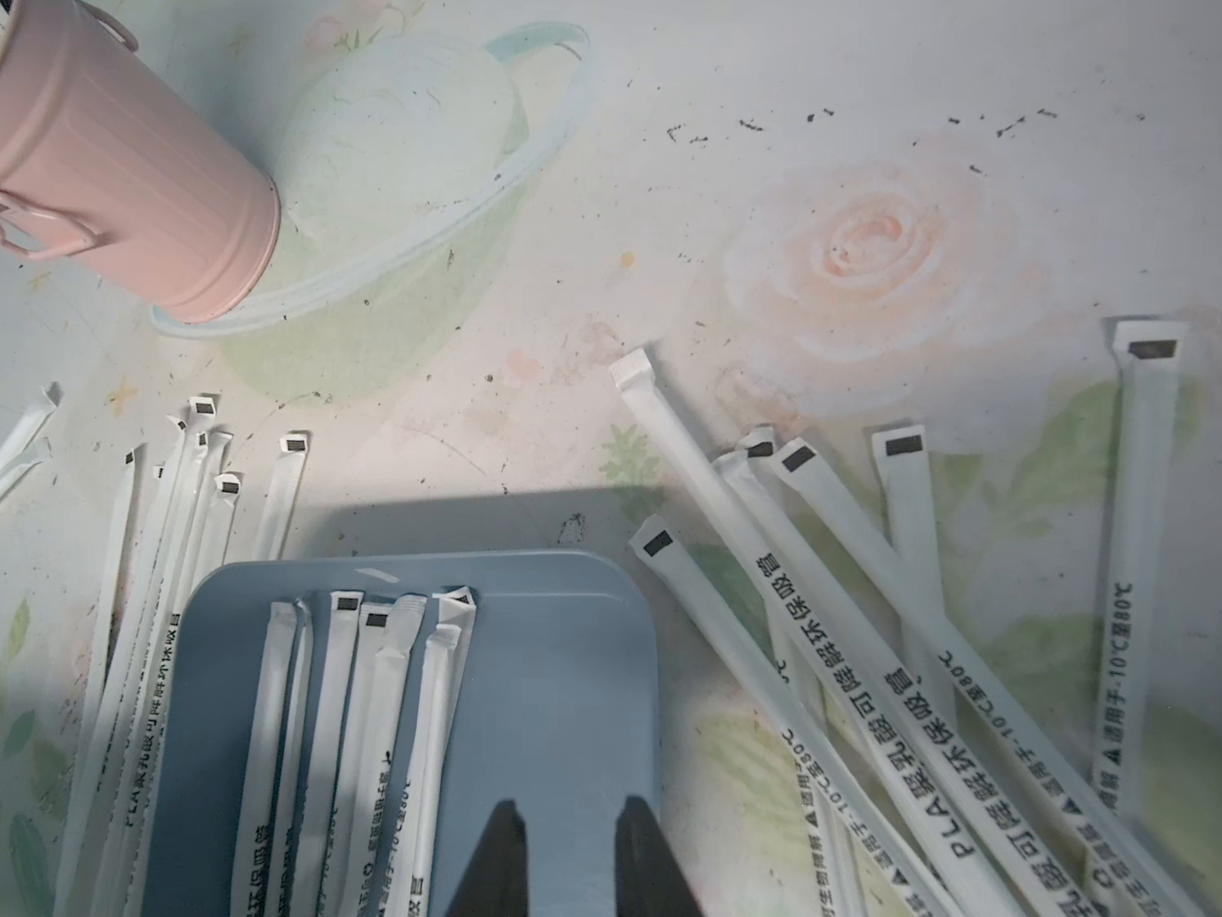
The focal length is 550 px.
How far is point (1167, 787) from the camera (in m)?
0.147
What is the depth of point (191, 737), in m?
0.218
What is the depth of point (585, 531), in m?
0.215
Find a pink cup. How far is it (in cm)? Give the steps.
Position in the image: (76, 151)
Edges: (39, 260), (172, 90)
Apparent size = √((172 - 39)² + (260 - 90)²) = 216 px
Physical size ≈ 9.4 cm
Depth = focal length · physical size / apparent size = 550 · 9.4 / 216 = 23.9 cm
